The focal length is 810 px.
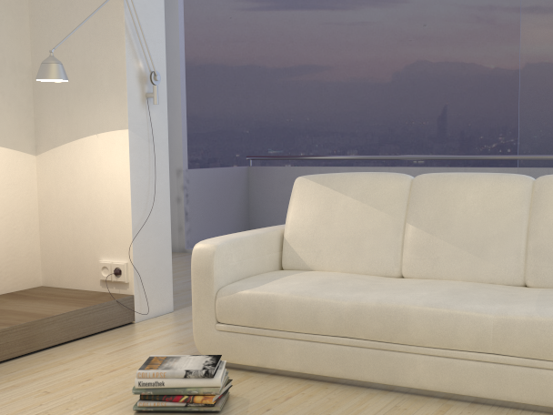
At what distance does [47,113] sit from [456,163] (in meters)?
7.80

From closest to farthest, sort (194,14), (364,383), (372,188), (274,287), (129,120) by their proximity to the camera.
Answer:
(364,383) → (274,287) → (372,188) → (129,120) → (194,14)

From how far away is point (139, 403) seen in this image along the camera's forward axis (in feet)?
9.92

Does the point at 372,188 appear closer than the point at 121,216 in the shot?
Yes

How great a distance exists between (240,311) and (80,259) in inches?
62.6

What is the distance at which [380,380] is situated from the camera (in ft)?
10.6

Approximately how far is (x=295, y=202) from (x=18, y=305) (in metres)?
1.58

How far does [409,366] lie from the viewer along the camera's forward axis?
3.15 m

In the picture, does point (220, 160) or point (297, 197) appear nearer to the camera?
point (297, 197)

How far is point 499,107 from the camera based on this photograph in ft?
38.0

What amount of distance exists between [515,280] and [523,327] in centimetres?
60

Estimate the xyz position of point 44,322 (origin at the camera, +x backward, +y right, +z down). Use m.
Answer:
(-4.00, -1.14, 0.57)

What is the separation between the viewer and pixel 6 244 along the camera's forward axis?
4702 mm

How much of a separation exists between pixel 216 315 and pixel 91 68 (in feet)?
5.84

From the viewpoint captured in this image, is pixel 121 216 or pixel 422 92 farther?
pixel 422 92

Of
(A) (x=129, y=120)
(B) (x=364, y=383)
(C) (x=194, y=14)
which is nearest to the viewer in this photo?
(B) (x=364, y=383)

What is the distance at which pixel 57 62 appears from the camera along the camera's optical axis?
390 cm

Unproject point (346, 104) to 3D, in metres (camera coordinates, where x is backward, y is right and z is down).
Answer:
(-11.21, 0.97, -1.43)

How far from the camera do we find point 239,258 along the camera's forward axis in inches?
148

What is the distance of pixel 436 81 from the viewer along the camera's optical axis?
1141 cm

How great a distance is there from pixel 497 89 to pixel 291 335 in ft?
29.6

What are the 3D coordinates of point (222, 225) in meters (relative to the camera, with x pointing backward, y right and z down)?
(-8.11, -0.54, 0.18)

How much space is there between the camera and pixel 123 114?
4.51m
